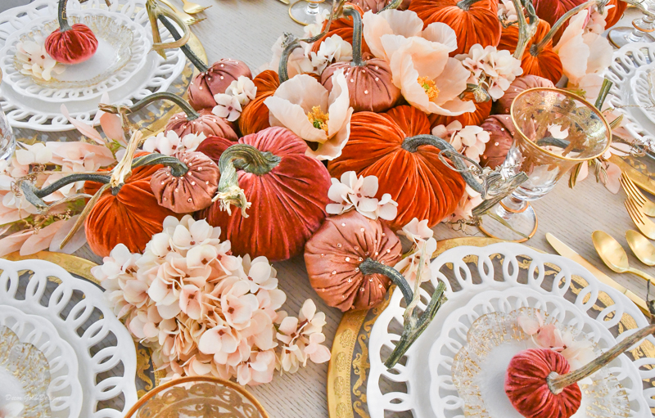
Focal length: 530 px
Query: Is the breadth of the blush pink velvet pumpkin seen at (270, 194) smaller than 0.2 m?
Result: yes
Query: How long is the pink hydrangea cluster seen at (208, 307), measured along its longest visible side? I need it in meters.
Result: 0.202
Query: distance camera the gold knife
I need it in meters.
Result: 0.562
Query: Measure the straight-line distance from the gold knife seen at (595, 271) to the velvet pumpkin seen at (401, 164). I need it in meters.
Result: 0.246
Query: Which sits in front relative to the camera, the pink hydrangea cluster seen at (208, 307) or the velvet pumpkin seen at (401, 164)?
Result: pink hydrangea cluster
